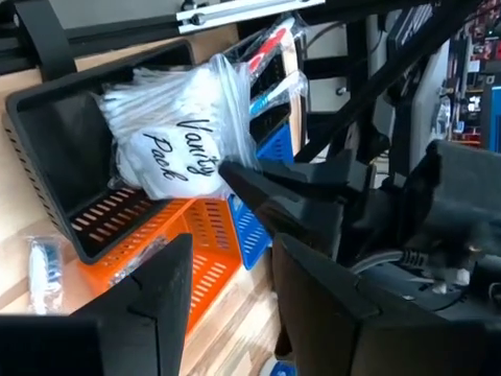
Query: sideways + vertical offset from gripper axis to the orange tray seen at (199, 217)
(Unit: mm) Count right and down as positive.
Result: -12, 98
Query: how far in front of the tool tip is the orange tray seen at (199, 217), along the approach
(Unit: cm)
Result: 22.8
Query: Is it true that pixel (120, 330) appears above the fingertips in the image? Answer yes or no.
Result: no
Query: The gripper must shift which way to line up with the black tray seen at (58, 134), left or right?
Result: left
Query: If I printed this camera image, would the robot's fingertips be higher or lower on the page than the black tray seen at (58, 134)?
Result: lower
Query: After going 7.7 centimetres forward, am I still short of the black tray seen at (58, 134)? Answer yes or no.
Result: yes
